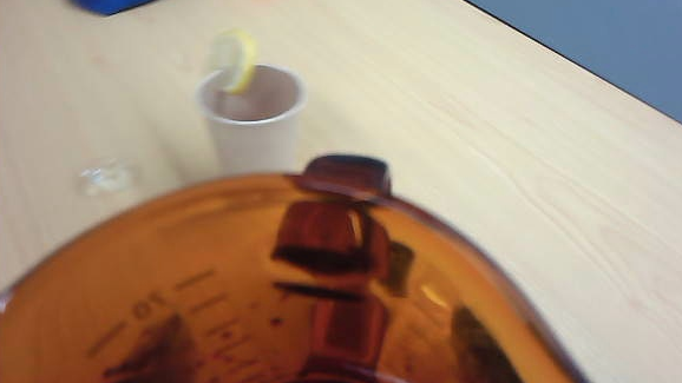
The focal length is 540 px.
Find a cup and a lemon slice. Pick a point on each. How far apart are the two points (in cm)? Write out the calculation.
Cup: at (253, 125), depth ≈ 35.7 cm
Lemon slice: at (235, 48), depth ≈ 39.5 cm
Difference in the image plane ≈ 6.0 cm
Depth difference = 39.5 - 35.7 = 3.8 cm
Total distance = sqrt(difference in the image plane^2 + depth difference^2) = sqrt(6.0^2 + 3.8^2) = 7.1 cm
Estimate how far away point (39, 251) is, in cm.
37.3
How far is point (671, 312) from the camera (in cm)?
37.8
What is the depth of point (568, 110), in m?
0.558
